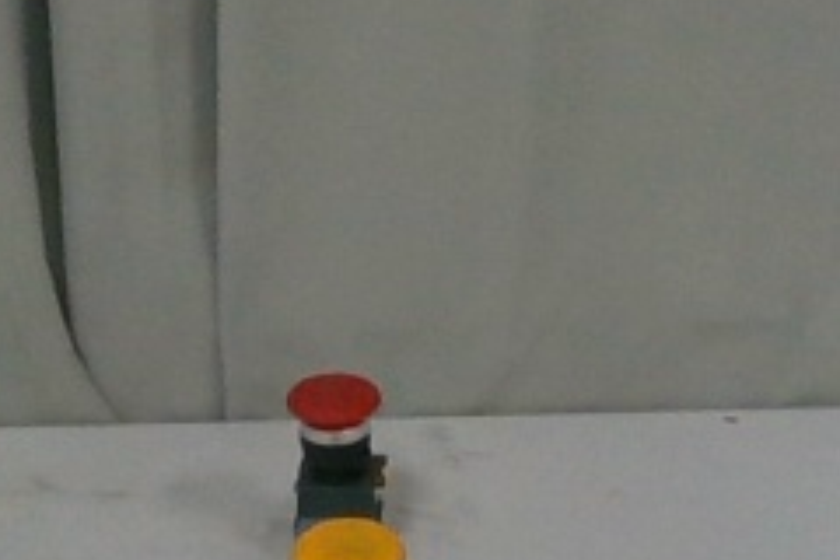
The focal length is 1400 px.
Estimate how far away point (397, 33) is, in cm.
57.5
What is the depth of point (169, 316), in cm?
65.7
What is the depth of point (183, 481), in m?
0.654
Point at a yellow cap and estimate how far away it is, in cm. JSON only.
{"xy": [348, 554], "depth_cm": 46.3}
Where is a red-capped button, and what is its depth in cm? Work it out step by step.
Pixel: (330, 397)
Opposite edges: (288, 402), (379, 402)
Apparent size = 379 - 288 = 91 px
Real size ~ 3.6 cm
Depth = focal length * real size / apparent size = 1400 * 3.6 / 91 = 55.4 cm
